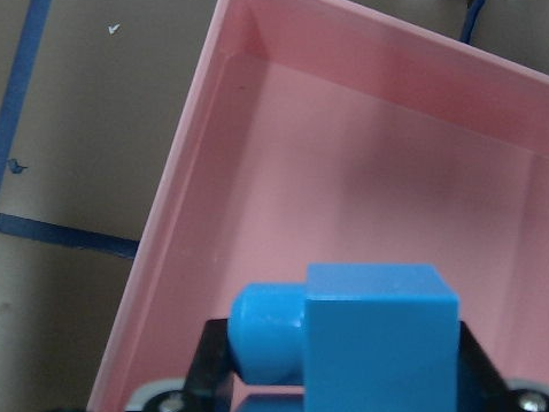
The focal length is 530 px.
How far across, left or right, is the pink box at pixel <347, 134> from the jaws? Roughly 1.3cm right for the pink box at pixel <347, 134>.
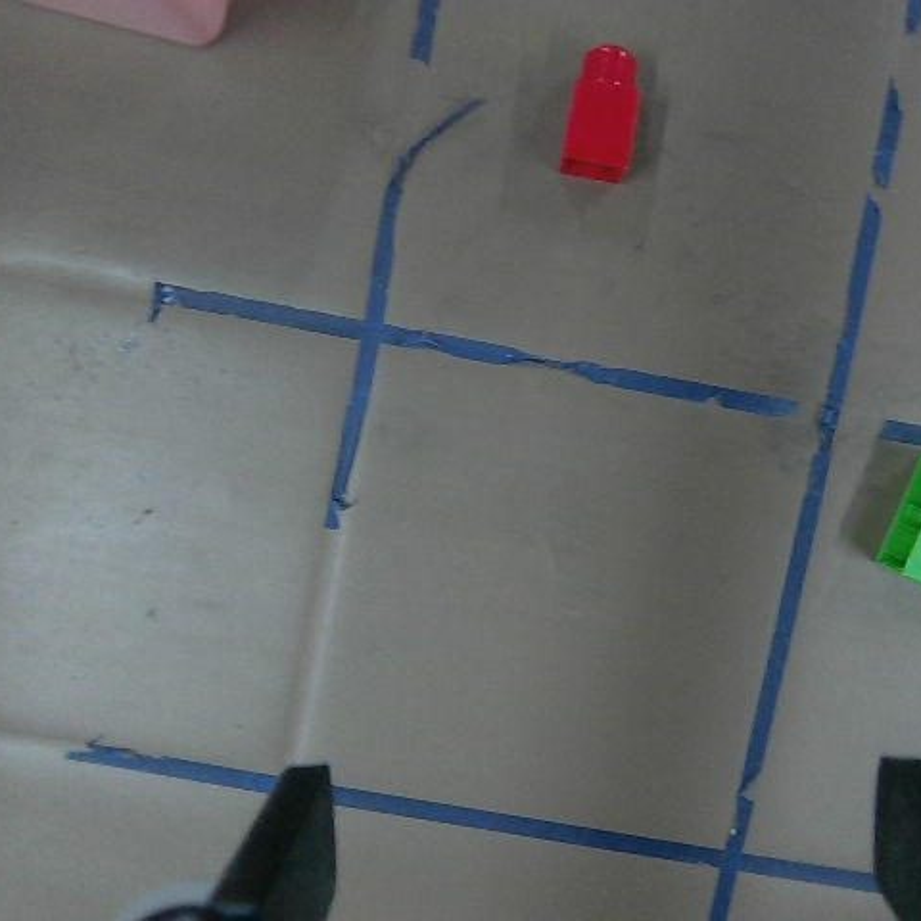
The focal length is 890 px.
How far across, left or right, is the red block at pixel <603, 116> from the jaws? Roughly 1.9cm right for the red block at pixel <603, 116>.
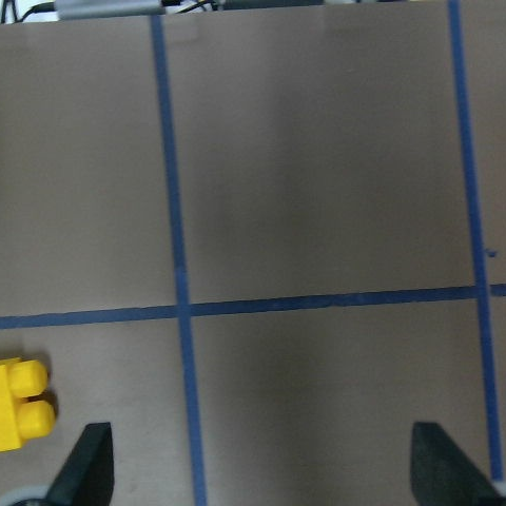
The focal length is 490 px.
How far across, left or right, is the yellow block at pixel <0, 419> from the jaws? Roughly 17.6cm left for the yellow block at pixel <0, 419>.
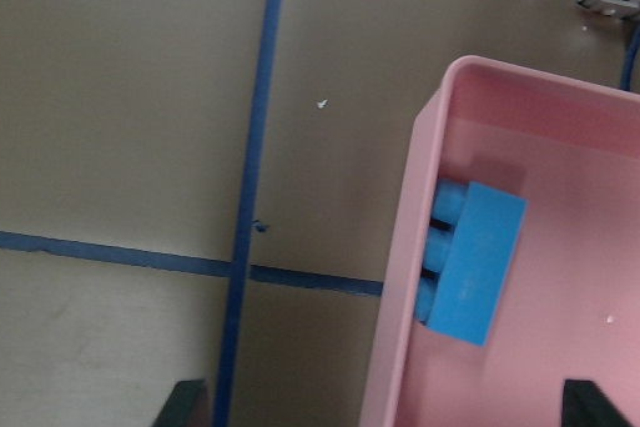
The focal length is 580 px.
How far across, left or right, is the pink box at pixel <621, 296> from the jaws? Roughly 17.8cm right for the pink box at pixel <621, 296>.
